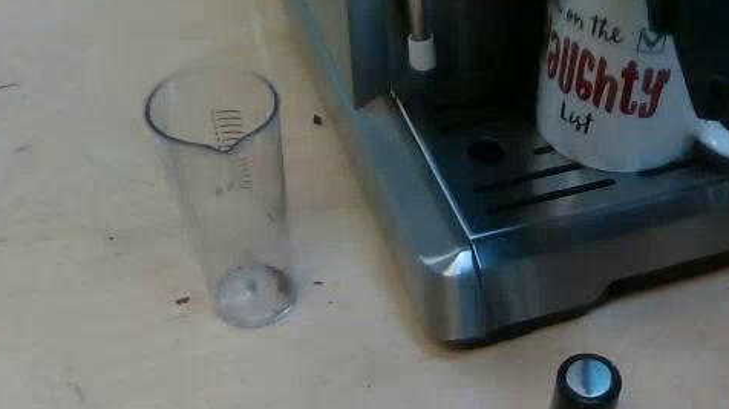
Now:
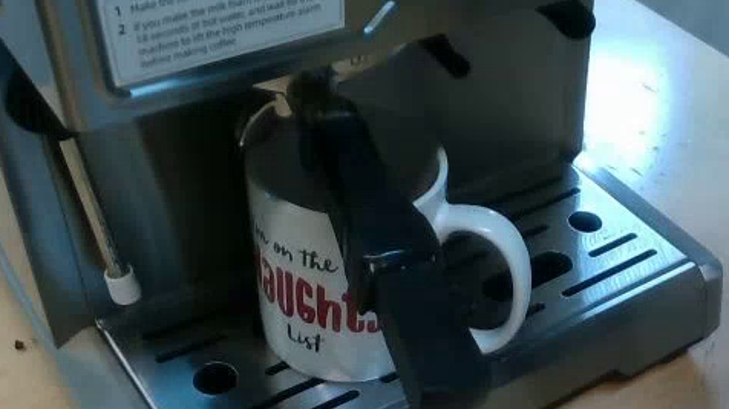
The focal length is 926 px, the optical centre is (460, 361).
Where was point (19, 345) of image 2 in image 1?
[317, 119]
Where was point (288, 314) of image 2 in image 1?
[565, 91]
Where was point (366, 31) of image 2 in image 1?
out of view
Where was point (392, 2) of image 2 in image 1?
out of view
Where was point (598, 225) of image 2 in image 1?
out of view
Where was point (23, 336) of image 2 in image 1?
[321, 112]
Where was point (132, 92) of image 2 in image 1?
out of view
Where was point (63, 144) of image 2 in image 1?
out of view
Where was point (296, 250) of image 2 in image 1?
[588, 17]
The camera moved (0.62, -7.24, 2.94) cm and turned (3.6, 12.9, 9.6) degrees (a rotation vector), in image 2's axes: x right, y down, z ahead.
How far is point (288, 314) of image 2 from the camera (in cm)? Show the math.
Match in image 1: (565, 91)
Lens distortion: small
With the camera's turn undone = (565, 91) rotated by (-3.6, -12.9, -9.6) degrees = (315, 156)
Parallax in y = 156 - 314 = -158 px
Pixels from centre = 156 - 361 = -205 px
Depth = (focal length * move down - pixels from centre * move ahead) / parallax = (926 * (-7.24) - (-205) * 2.94) / (-158) = (-6704.24 - (-602.7)) / (-158) = -6101.54 / (-158) = 38.6 cm
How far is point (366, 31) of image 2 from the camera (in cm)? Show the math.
Match in image 1: out of view, so can't triangulate
Depth ~ 27.4 cm
